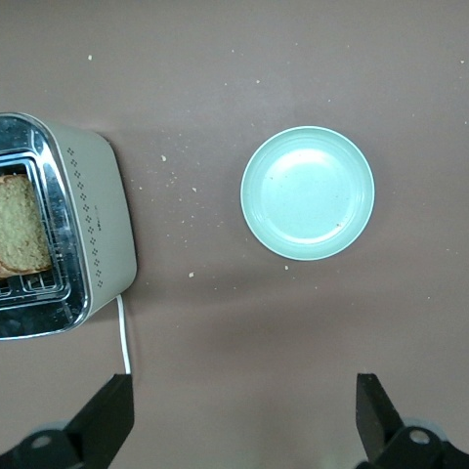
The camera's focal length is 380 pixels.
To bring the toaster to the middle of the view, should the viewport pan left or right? Left
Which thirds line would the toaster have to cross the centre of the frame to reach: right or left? Right
